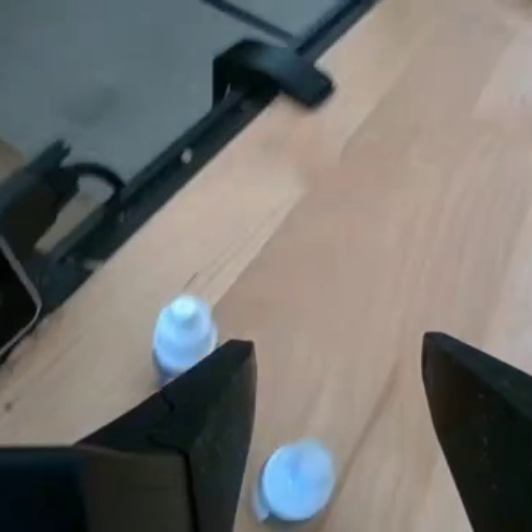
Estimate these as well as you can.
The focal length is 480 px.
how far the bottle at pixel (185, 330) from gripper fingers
1.6 in.
